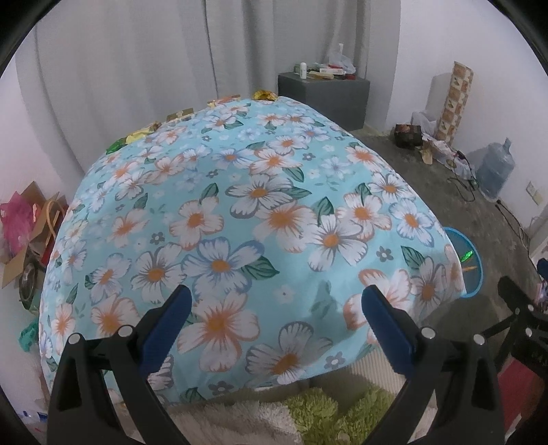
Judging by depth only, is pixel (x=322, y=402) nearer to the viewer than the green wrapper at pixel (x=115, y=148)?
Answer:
Yes.
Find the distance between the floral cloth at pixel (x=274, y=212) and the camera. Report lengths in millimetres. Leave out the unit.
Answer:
214
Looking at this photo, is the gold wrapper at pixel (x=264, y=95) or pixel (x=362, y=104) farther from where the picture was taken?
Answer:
pixel (x=362, y=104)
